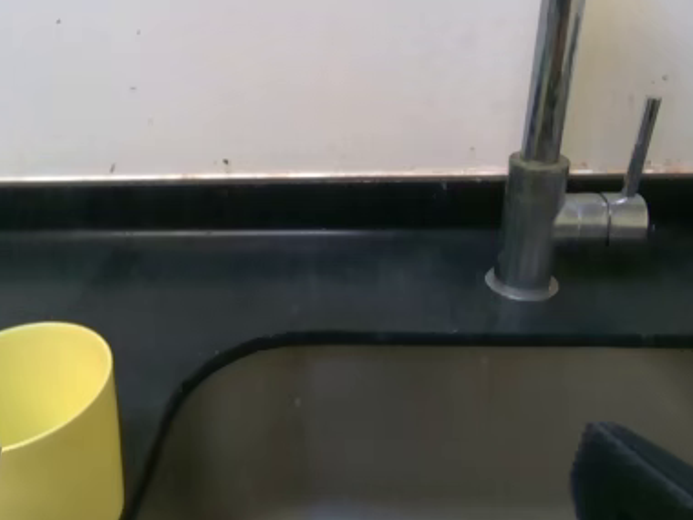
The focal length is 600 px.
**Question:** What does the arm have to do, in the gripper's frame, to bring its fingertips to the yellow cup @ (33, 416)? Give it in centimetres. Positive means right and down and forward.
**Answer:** (-11.8, 13.0, 12.9)

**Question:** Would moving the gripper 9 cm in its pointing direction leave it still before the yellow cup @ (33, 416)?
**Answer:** yes

